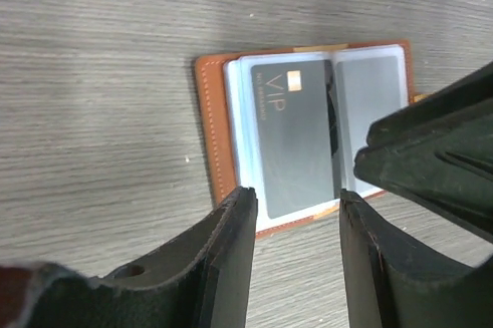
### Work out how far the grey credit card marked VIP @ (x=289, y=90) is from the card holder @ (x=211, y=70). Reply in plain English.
As the crow flies, the grey credit card marked VIP @ (x=289, y=90) to the card holder @ (x=211, y=70) is 4.4 cm.

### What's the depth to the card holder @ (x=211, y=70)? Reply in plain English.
The depth at the card holder @ (x=211, y=70) is 19.8 cm.

